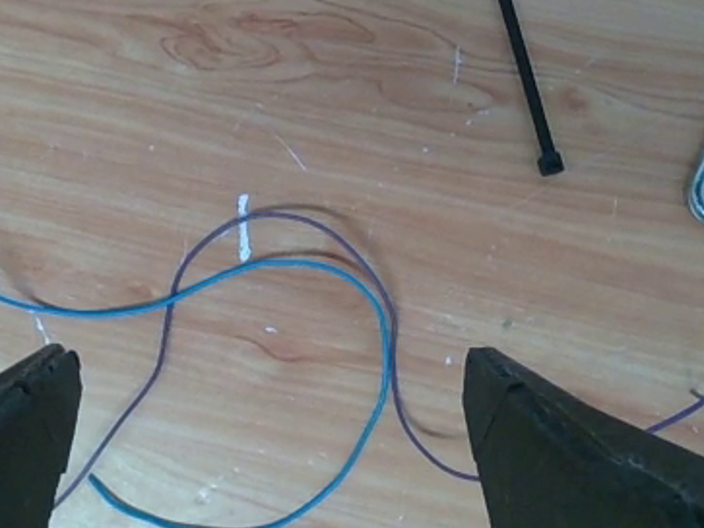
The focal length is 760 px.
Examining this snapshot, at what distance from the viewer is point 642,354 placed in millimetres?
300

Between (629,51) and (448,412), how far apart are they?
15.5 cm

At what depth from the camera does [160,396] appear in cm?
29.2

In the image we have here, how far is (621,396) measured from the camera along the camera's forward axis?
300mm

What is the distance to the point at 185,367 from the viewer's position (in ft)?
0.960

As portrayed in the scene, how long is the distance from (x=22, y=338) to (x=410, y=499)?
6.53 inches

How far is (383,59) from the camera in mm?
296

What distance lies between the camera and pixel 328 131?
295 millimetres

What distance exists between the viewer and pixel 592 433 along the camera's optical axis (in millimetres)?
103

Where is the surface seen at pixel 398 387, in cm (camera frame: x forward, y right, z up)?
(29.6, 1.7, -4.8)

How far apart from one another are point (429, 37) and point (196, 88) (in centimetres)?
9.3

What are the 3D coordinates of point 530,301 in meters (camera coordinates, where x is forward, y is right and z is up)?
(0.299, 0.068, -0.015)

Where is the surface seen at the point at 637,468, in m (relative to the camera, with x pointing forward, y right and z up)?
(0.089, 0.032, -0.023)

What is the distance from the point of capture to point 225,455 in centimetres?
29.3

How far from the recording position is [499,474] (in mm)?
127

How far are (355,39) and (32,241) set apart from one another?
15.1 centimetres

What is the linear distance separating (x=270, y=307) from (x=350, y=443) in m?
0.061

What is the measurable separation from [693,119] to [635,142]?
2.4 centimetres
